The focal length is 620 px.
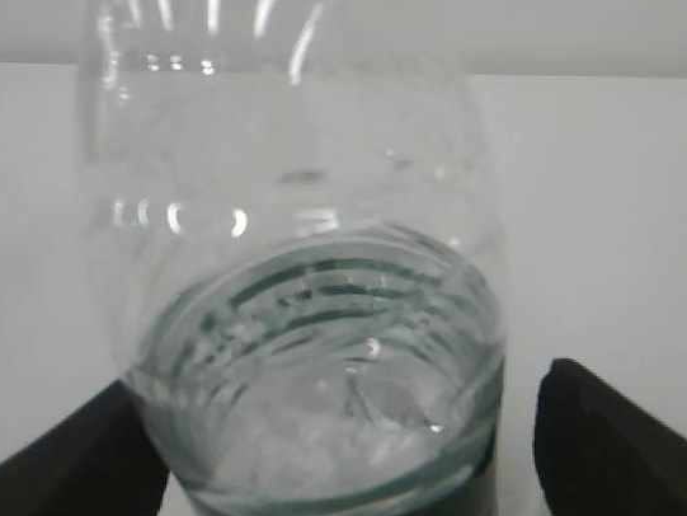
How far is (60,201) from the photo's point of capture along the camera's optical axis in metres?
0.34

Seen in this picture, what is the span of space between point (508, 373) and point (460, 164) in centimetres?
13.3

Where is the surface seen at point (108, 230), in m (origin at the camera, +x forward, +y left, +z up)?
(0.307, 0.114, 0.013)

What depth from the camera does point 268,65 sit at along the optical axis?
405mm

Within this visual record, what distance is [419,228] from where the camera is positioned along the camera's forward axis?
0.874 ft

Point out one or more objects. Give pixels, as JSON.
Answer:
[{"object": "Nongfu Spring water bottle", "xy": [302, 289]}]

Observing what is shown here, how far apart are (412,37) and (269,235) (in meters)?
0.18

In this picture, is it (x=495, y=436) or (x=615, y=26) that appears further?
(x=615, y=26)

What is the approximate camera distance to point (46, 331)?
0.835 ft

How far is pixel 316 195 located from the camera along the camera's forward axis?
0.30 m

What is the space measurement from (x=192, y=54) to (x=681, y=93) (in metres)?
0.30

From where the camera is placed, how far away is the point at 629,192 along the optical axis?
26.3 centimetres

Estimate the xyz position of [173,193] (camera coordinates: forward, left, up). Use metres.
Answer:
(0.324, 0.088, 0.033)

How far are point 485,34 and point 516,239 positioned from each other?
0.17 m

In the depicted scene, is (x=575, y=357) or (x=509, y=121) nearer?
(x=575, y=357)

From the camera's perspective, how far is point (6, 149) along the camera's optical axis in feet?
1.32

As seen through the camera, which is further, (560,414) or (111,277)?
(111,277)

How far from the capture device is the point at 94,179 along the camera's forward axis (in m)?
0.35
